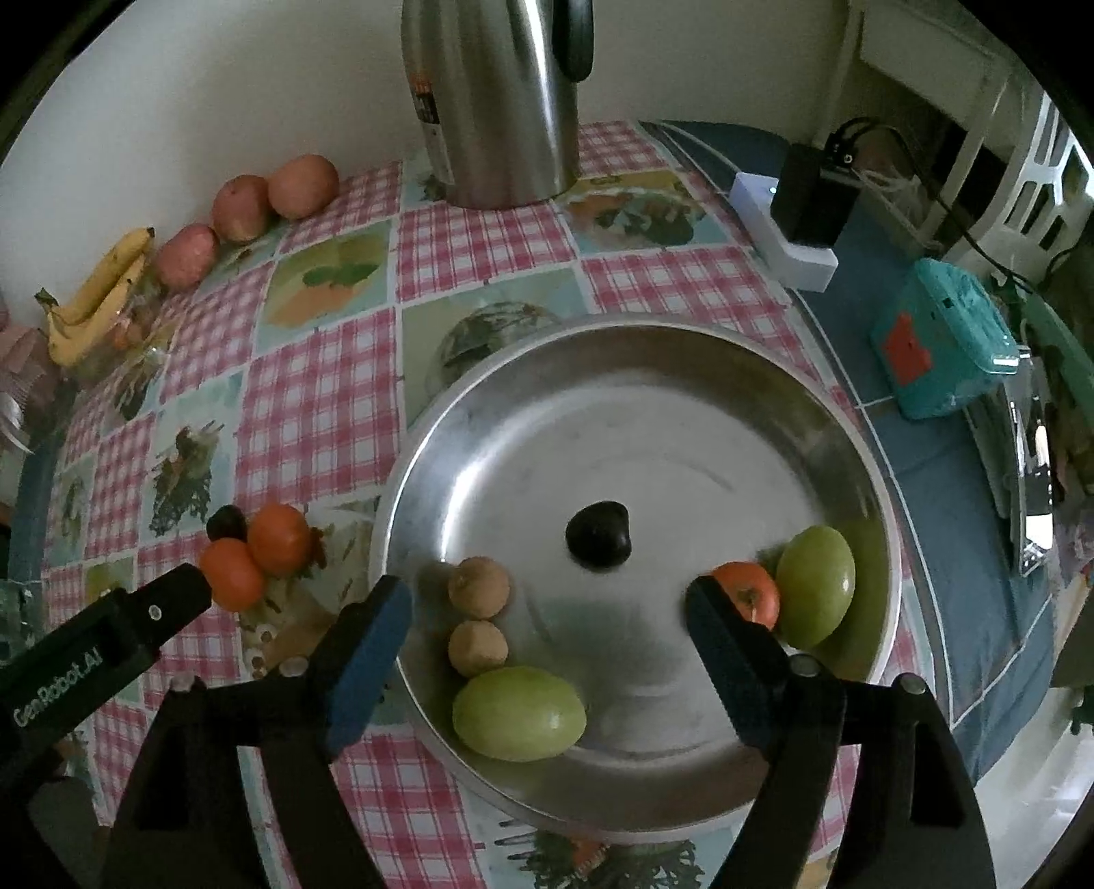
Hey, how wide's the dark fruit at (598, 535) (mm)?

~28 mm

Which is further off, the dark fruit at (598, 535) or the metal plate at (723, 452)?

the metal plate

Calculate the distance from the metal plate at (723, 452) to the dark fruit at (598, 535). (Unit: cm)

~8.2 cm

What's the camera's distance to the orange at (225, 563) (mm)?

~161 mm

